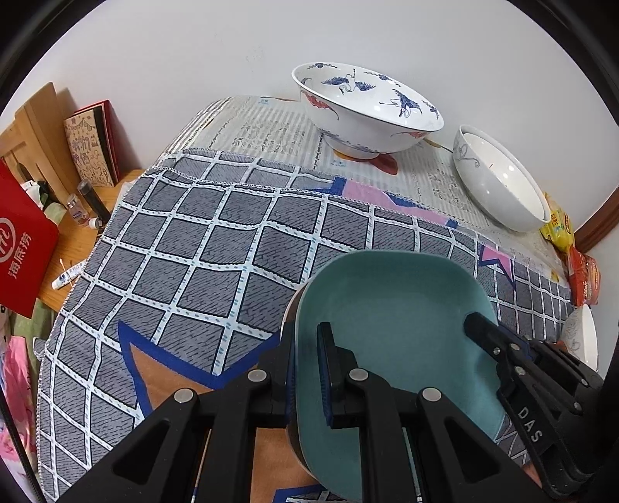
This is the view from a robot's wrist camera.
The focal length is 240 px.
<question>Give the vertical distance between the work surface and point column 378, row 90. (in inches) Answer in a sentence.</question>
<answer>Point column 378, row 90 is 2.4 in above the work surface.</answer>
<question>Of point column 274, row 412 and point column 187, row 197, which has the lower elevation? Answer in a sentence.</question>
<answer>The one that's lower is point column 187, row 197.</answer>
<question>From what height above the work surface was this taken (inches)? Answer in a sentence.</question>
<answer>The camera is 5.5 in above the work surface.</answer>
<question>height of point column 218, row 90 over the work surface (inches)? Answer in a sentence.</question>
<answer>Relative to the work surface, the height of point column 218, row 90 is 0.9 in.</answer>
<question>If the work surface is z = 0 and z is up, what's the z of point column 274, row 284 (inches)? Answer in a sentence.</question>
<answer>Relative to the work surface, the height of point column 274, row 284 is 0.0 in.</answer>
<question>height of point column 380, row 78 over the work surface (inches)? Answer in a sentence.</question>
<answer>Relative to the work surface, the height of point column 380, row 78 is 3.2 in.</answer>
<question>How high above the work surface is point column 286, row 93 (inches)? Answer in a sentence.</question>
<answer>Relative to the work surface, the height of point column 286, row 93 is 0.9 in.</answer>
